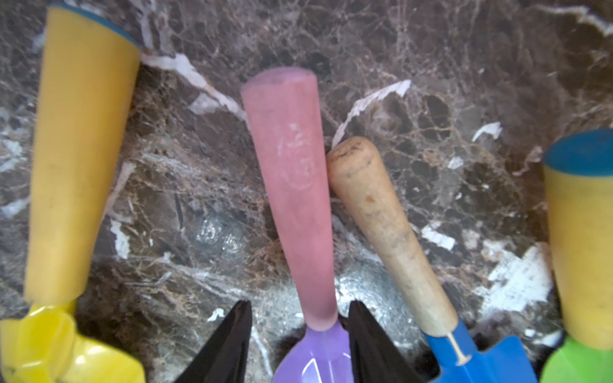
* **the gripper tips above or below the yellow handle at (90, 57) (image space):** below
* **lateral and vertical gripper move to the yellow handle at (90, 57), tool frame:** left 7.1 cm and up 9.3 cm
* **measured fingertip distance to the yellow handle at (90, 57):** 11.9 cm
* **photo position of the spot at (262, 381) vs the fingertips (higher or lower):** lower
